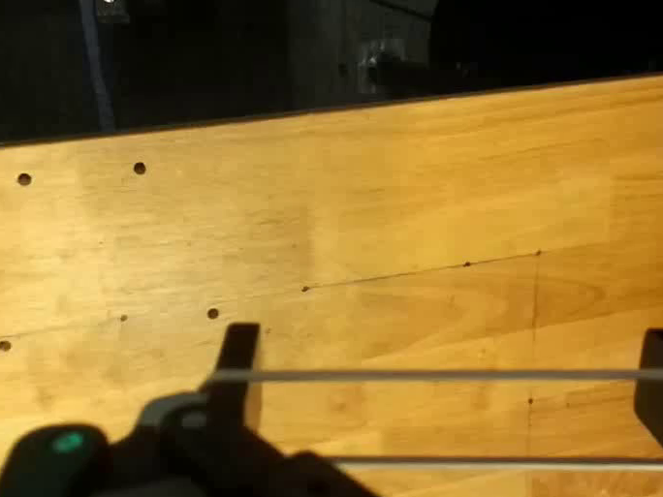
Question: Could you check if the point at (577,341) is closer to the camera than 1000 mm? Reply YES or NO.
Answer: YES

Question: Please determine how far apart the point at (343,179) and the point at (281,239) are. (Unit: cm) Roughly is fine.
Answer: Close to 7 cm.

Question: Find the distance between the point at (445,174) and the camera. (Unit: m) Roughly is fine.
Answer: 0.58 m.

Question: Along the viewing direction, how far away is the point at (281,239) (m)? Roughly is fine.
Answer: It's about 0.56 m away.

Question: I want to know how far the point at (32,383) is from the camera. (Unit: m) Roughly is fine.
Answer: Close to 0.55 m.

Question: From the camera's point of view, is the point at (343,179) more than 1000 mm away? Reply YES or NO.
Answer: NO

